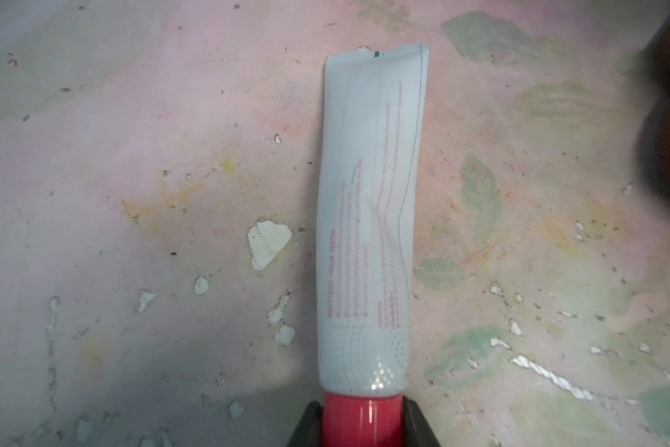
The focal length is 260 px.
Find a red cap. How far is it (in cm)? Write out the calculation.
Location: (362, 423)
Endpoints: (321, 433), (402, 433)
Span in the image = 402 - 321 = 81 px
Real span ≈ 2.3 cm
Distance from the camera = focal length · real span / span in the image = 260 · 2.3 / 81 = 7.4 cm
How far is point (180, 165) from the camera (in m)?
0.117
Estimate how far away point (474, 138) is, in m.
0.122
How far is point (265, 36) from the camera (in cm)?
13.5
